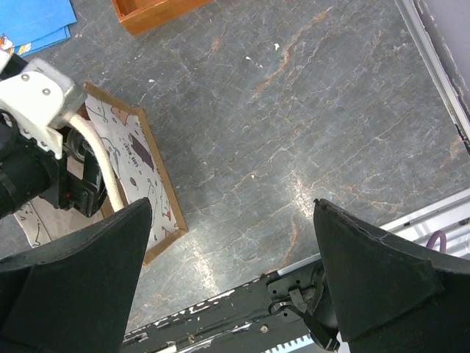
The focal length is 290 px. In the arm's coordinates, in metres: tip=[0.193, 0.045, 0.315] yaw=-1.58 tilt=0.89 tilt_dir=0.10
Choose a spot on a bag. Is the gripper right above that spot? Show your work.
Bag: pixel (158, 198)
Spot straight below the gripper: (258, 187)
Gap right in the image ≈ -0.137 m
Gap up in the image ≈ -0.013 m
Image right, in the arm's axes = (cos(yaw), sin(yaw)) = (cos(-1.58), sin(-1.58)) = (-0.009, -1.000)
Image up, in the arm's axes = (-sin(yaw), cos(yaw)) = (1.000, -0.009)
Move = gap right × image right + gap up × image up = -0.137 × (-0.009, -1.000) + (-0.013) × (1.000, -0.009) = (-0.012, 0.137) m
New position = tip + move = (0.193, 0.045) + (-0.012, 0.137) = (0.181, 0.182) m
Distance to move = √((-0.012)² + 0.137²) = 0.138 m
Lined up (within 0.02 m)? 0.138 ≥ 0.02, so no
